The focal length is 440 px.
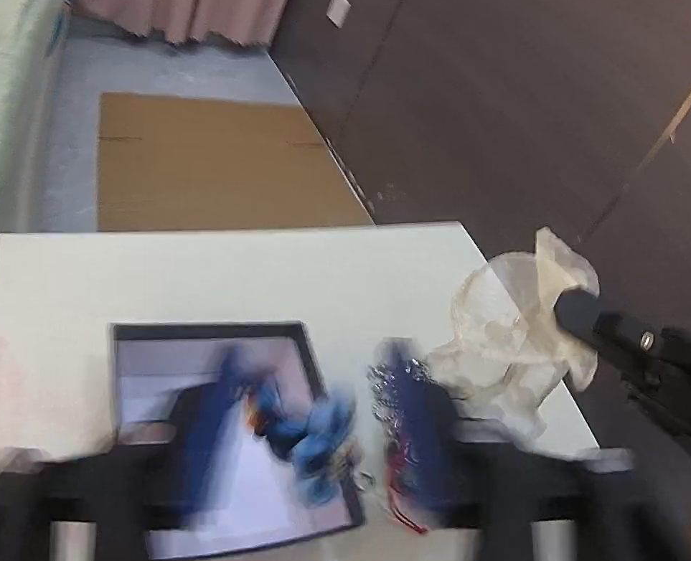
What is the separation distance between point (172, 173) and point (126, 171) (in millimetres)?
115

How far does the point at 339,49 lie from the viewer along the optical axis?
1.219 metres

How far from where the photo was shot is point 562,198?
0.708m

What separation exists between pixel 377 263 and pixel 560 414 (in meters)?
0.217

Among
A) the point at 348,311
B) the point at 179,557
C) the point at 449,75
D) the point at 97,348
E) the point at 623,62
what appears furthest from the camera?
the point at 449,75

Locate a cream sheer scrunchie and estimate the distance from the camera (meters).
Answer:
(515, 318), 0.156 meters

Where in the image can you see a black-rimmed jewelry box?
(235,433)

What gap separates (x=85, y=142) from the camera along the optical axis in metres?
0.937

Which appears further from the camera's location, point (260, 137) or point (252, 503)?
point (260, 137)

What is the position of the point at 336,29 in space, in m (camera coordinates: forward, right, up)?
(1.222, -0.019, 0.783)

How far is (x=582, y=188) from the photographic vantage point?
0.671m

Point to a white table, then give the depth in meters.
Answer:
(207,275), 0.303 meters

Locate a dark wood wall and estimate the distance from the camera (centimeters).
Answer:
(565, 31), 63.0 centimeters

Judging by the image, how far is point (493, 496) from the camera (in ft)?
0.221

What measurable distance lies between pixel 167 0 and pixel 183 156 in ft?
2.283

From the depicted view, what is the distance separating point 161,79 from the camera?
123.6cm

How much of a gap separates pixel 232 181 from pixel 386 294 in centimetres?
80.4

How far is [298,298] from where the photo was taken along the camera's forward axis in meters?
0.325

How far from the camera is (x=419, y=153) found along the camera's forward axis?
100.5cm

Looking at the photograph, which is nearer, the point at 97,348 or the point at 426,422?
the point at 426,422

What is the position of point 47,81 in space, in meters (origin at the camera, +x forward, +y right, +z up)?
(0.662, -0.590, 0.383)
